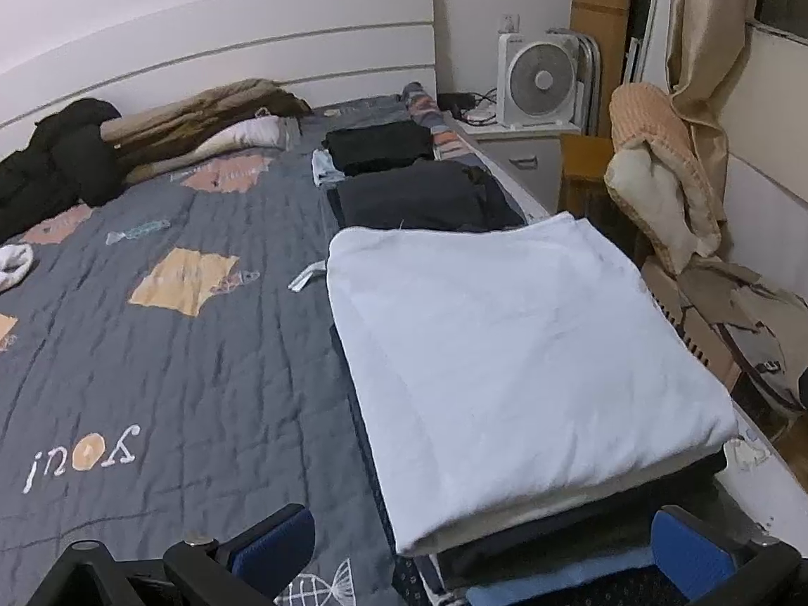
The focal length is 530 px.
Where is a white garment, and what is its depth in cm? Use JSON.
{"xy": [524, 382], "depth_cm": 37.3}
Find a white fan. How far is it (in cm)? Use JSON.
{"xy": [536, 93], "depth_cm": 157.9}
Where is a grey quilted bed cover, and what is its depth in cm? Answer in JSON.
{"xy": [157, 394], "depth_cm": 64.5}
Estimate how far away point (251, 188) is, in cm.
115.2
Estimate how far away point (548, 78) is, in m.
1.558
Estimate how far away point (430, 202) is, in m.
0.776
